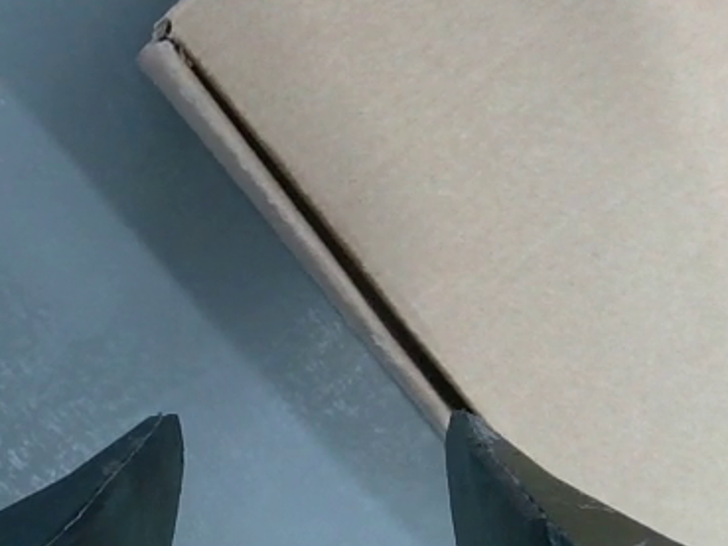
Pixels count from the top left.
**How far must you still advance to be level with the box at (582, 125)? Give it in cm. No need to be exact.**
4 centimeters

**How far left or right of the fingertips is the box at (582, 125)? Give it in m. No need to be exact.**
right: 0.05 meters

